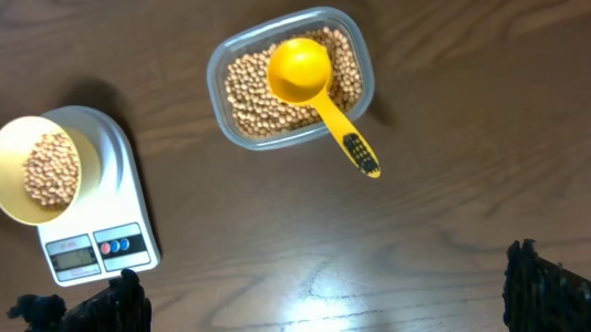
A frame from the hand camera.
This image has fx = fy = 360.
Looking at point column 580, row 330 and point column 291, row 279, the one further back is point column 291, row 279.
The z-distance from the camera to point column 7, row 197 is 0.419 metres.
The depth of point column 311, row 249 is 0.424 metres.
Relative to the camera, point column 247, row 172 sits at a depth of 0.437 metres.
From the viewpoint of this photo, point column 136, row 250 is 0.454 metres away.
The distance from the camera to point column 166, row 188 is 0.461 metres.
